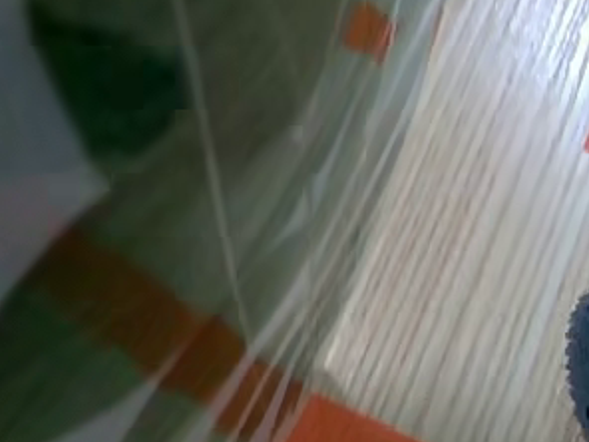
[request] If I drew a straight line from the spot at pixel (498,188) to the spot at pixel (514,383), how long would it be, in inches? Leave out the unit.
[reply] 2.1
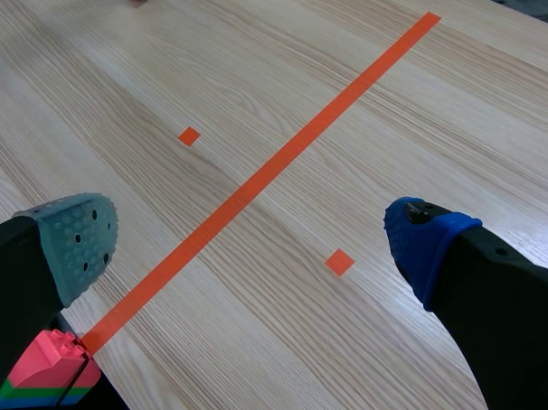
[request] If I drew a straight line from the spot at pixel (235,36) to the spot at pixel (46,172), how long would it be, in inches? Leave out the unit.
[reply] 11.3
